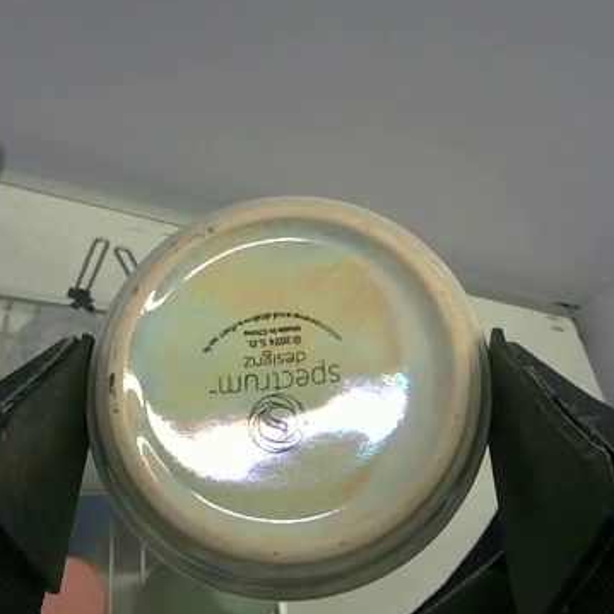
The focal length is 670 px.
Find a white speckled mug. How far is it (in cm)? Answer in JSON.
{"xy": [289, 407], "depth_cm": 12.7}
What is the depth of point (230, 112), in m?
0.714
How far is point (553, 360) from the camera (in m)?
0.985
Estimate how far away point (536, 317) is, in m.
1.024
